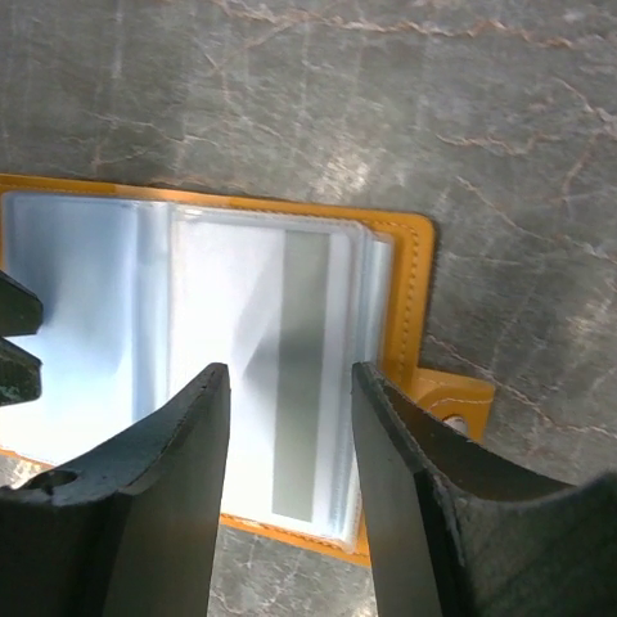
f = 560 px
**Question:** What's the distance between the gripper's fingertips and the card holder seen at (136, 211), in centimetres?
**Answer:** 7.3 cm.

